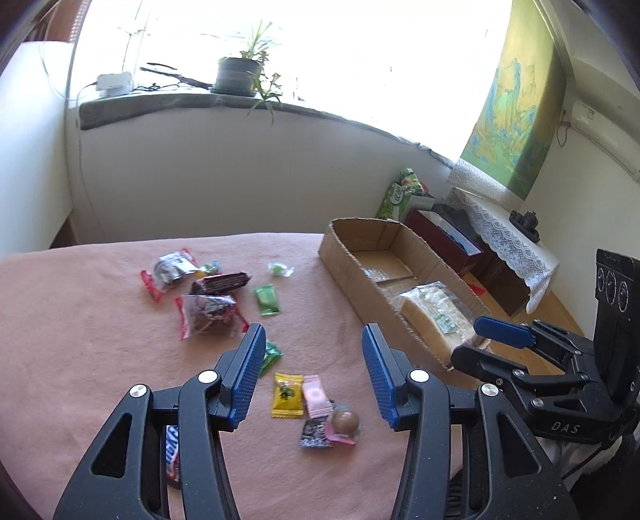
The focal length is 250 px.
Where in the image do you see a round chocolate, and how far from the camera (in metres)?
(345, 421), 0.184 metres

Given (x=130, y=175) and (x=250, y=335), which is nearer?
(x=250, y=335)

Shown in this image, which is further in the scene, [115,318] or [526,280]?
[526,280]

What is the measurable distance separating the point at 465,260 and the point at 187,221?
955 mm

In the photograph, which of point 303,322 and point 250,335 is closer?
point 250,335

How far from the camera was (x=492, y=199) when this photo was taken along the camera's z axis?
1.333 metres

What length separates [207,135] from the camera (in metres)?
0.558

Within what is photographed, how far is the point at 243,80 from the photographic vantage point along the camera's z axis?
50.7cm

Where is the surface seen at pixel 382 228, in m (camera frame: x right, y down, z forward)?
(0.116, -0.066, 0.416)

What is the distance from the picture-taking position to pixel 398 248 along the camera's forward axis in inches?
17.24

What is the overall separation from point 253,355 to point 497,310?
119.0cm

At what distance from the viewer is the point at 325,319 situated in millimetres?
295

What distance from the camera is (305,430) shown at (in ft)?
0.590

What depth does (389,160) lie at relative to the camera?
876 mm

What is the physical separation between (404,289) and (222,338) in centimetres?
28.0

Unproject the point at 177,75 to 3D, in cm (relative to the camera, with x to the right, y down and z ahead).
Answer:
(-59.7, -82.3, 69.7)

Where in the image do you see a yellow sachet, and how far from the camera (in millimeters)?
(287,395), 202 millimeters

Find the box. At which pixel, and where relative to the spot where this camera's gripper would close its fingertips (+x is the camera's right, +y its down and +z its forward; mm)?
[348, 256], offset (40, -46, 168)

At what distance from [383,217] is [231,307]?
0.913m

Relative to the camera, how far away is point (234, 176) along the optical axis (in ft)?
2.237
